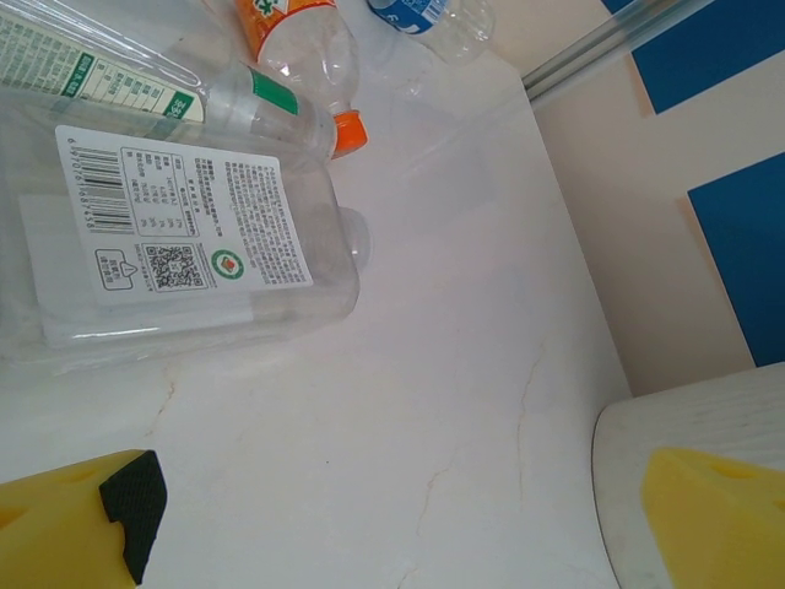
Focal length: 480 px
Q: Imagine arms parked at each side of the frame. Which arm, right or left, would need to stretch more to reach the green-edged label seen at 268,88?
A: right
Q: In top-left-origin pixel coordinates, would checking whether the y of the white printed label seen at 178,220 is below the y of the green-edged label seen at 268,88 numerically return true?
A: no
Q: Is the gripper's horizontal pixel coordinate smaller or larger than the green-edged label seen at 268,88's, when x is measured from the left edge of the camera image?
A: larger
